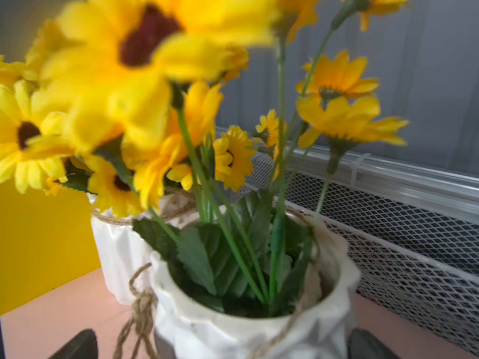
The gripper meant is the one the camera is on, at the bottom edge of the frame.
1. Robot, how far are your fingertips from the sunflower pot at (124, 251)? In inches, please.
Around 4.0 inches to the sunflower pot at (124, 251).
